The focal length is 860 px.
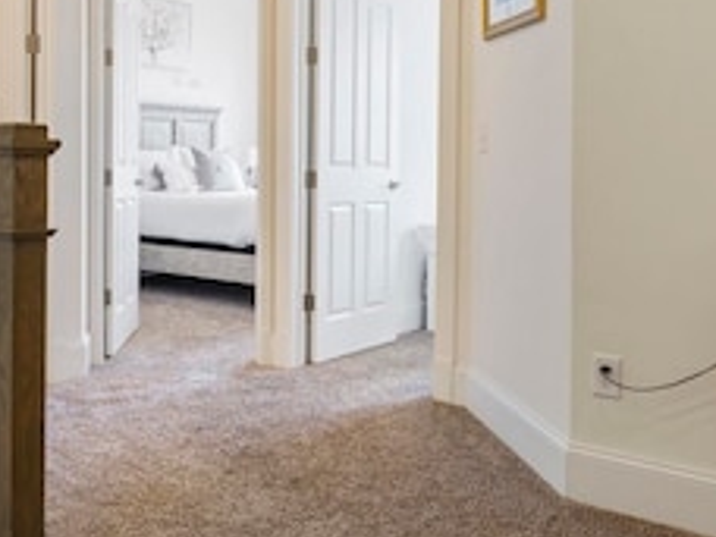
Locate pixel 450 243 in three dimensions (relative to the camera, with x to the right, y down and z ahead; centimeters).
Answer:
(33, -11, 335)

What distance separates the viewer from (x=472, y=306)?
330cm

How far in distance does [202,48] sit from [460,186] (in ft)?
15.7

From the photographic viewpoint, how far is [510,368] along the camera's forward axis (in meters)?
2.94

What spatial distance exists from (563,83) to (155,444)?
5.55 ft

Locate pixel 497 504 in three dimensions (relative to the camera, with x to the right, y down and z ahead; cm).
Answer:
(36, 62, 248)

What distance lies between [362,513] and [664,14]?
152cm

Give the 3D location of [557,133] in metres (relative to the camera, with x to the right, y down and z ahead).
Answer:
(0.56, -0.40, 2.53)

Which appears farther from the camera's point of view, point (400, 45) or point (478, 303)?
point (400, 45)

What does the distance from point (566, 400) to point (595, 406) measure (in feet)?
0.28

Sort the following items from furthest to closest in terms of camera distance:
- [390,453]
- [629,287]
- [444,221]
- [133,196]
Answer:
[133,196]
[444,221]
[390,453]
[629,287]

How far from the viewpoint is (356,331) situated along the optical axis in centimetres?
418

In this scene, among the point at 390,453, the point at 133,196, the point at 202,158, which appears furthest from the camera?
the point at 202,158

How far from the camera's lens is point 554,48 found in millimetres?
2524

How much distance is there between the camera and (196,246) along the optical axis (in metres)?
5.66

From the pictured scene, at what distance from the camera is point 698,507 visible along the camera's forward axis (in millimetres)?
2350

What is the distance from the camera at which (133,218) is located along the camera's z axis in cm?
417

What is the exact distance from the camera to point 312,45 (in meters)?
3.64

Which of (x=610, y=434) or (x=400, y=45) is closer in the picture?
(x=610, y=434)

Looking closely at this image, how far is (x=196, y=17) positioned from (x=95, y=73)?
4.06 metres

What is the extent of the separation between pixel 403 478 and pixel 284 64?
5.98ft

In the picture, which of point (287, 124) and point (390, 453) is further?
point (287, 124)

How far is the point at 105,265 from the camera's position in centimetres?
376
